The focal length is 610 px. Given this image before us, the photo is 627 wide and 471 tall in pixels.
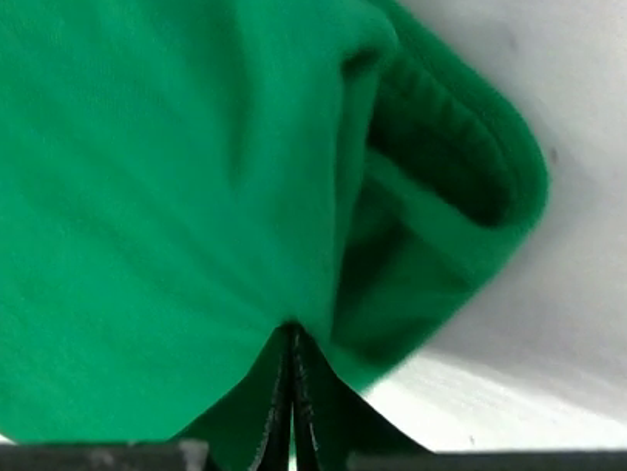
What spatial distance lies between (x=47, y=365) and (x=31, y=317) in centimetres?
2.0

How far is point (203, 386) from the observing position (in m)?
0.179

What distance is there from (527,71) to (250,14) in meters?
0.046

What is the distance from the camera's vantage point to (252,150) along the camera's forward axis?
11.9 cm

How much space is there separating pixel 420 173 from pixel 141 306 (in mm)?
97

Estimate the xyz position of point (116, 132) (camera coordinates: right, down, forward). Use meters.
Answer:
(-0.045, -0.024, 0.138)

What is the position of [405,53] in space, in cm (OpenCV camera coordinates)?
(1.5, -2.9, 9.9)

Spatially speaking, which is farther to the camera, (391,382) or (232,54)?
(391,382)

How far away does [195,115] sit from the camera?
12.4 cm

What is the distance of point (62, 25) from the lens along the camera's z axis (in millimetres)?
127

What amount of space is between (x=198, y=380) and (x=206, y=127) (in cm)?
8.5

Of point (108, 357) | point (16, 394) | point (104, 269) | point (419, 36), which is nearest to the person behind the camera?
point (419, 36)

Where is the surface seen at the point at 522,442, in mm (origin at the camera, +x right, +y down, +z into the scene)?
(50, 49, 144)

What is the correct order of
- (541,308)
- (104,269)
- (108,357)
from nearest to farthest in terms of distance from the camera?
1. (541,308)
2. (104,269)
3. (108,357)

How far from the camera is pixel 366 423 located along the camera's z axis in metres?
0.087

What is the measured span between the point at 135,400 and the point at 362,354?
0.095 meters

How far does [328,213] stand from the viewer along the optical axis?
0.119 metres

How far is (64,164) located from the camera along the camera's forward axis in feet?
0.502

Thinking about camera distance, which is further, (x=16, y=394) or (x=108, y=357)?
(x=16, y=394)

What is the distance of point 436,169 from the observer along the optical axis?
108 mm

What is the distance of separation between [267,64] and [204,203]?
1.59 inches

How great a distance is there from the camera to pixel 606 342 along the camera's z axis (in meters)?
0.115
